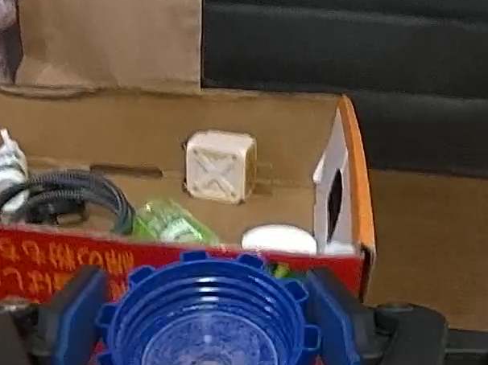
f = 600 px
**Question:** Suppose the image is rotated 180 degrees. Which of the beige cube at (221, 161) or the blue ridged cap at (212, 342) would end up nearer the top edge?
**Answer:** the blue ridged cap

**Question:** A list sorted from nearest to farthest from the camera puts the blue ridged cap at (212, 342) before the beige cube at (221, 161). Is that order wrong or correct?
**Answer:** correct

